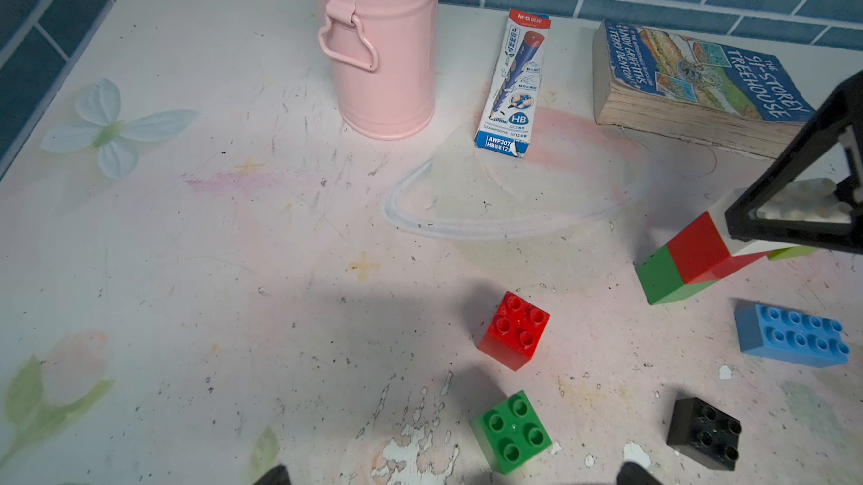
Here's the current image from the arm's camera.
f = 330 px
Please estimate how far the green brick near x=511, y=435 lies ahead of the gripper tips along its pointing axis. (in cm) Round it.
7 cm
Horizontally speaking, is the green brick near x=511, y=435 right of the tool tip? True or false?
true
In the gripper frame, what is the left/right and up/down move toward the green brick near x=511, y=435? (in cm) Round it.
right 3 cm and down 7 cm
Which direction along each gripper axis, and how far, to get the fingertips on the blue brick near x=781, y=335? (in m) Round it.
right 0.24 m, down 0.05 m and forward 0.14 m
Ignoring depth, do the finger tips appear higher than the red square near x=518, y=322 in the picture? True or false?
false
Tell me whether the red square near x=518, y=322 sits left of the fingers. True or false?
false
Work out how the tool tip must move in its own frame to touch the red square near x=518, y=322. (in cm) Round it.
right 4 cm, down 3 cm and forward 12 cm
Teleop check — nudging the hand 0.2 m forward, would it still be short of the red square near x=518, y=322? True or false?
false
